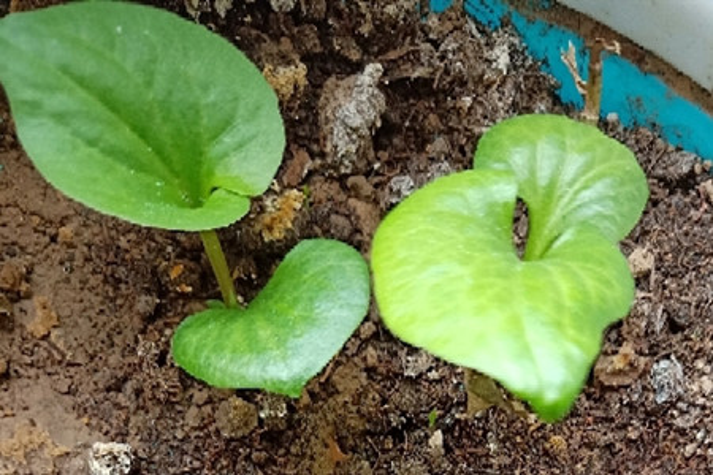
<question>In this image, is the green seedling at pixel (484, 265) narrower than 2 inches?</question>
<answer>Yes.</answer>
